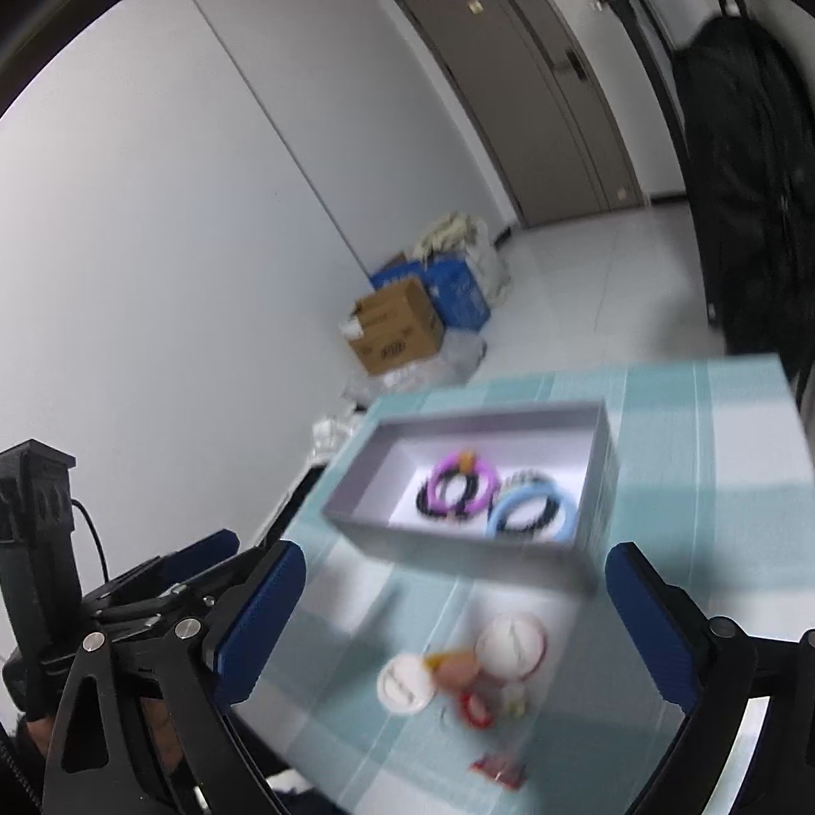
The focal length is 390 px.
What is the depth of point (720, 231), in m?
0.30
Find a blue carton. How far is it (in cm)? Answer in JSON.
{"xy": [455, 295], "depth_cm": 132.2}
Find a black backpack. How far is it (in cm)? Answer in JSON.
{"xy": [758, 281], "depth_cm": 29.6}
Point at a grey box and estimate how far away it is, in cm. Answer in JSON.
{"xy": [563, 442], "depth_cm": 24.9}
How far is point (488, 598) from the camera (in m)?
0.22
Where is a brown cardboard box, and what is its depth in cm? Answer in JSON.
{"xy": [392, 326], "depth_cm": 113.2}
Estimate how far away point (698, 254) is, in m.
1.22
